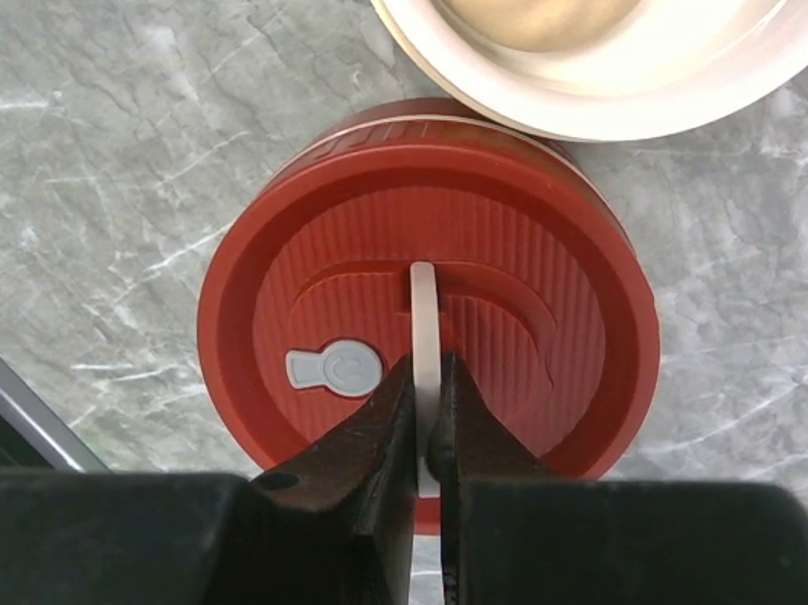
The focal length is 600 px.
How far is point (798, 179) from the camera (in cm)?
19.0
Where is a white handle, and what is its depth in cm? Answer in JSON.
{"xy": [427, 307], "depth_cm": 13.5}
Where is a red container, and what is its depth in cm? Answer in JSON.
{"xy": [563, 346], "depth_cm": 15.2}
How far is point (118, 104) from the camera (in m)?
0.183
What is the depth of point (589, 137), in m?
0.128
